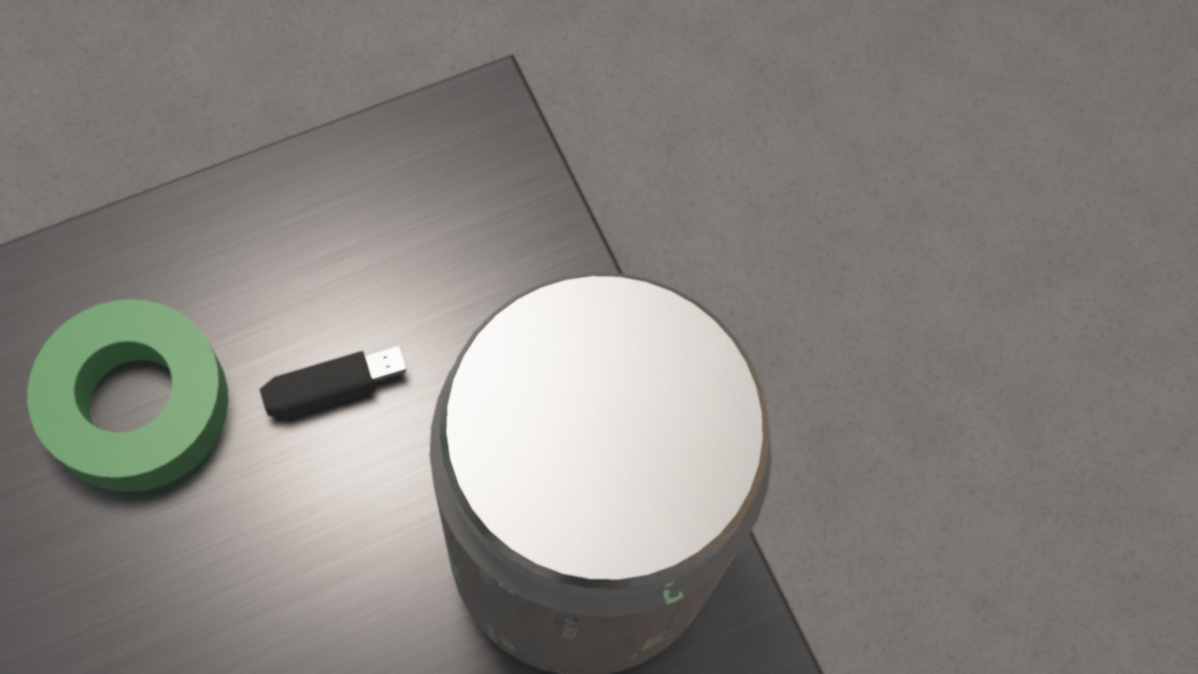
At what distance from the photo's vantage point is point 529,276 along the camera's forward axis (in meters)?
0.529

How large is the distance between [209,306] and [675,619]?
0.695 feet

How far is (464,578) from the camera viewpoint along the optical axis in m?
0.419

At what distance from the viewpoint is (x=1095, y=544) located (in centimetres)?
130.1

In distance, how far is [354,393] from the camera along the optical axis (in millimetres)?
503

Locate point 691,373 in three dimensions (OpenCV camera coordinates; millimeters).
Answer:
(23, 9, 371)

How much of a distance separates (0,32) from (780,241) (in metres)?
0.776

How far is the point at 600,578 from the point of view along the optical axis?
35.2 cm

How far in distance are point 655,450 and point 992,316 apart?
1.069 metres

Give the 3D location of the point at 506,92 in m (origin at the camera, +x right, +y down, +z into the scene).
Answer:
(-0.035, -0.092, 0.554)

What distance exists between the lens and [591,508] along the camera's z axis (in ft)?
1.175

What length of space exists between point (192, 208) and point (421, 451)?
4.89 inches

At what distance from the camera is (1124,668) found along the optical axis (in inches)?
49.78

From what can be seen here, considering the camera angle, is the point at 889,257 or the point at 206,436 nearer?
the point at 206,436

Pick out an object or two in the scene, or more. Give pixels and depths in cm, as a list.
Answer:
- jar (596, 469): 36.2 cm

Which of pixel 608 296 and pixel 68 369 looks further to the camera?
pixel 68 369

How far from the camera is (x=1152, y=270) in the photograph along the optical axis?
4.584ft

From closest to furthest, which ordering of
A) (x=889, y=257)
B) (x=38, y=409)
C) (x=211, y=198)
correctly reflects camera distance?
(x=38, y=409) < (x=211, y=198) < (x=889, y=257)
